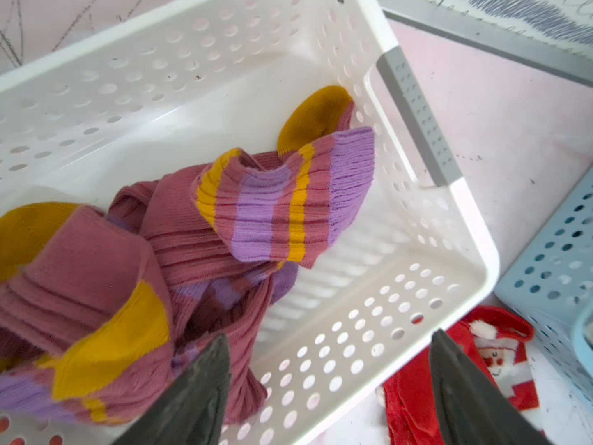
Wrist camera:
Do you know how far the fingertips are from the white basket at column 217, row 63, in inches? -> 6.9 in
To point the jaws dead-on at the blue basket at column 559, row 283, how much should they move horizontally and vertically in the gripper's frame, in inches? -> 6.8 in to the right, 2.5 in down
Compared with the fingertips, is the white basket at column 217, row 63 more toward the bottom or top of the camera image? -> top
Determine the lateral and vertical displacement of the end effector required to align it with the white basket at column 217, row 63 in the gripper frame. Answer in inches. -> 3.0 in to the left, 3.0 in up
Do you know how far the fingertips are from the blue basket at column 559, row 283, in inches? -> 8.1 in
